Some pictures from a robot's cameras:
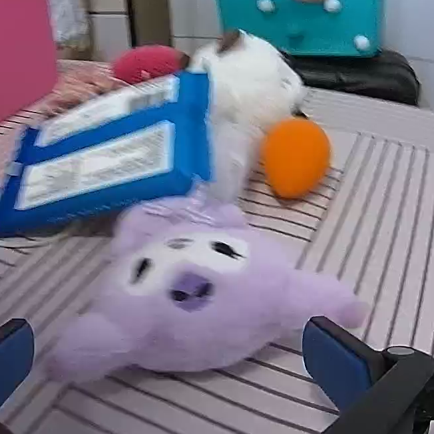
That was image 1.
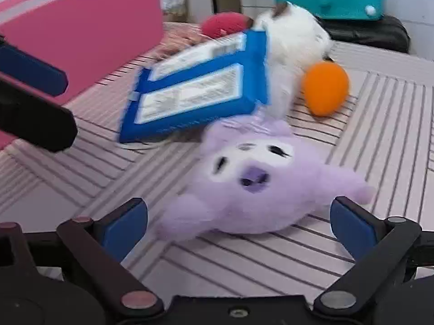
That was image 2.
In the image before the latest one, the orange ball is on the right.
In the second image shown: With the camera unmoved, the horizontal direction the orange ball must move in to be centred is left.
